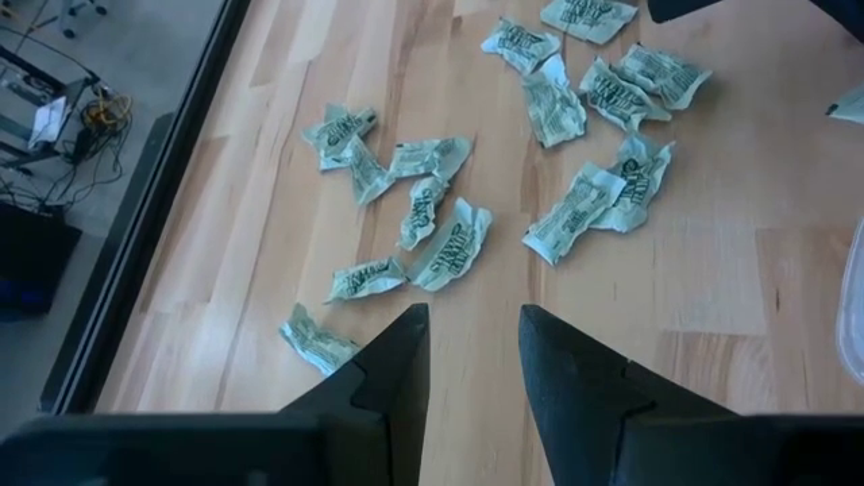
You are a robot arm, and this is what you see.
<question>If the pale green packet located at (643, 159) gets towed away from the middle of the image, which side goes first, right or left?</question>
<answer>right</answer>
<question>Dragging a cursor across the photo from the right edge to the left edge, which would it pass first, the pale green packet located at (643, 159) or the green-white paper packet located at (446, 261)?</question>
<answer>the pale green packet</answer>
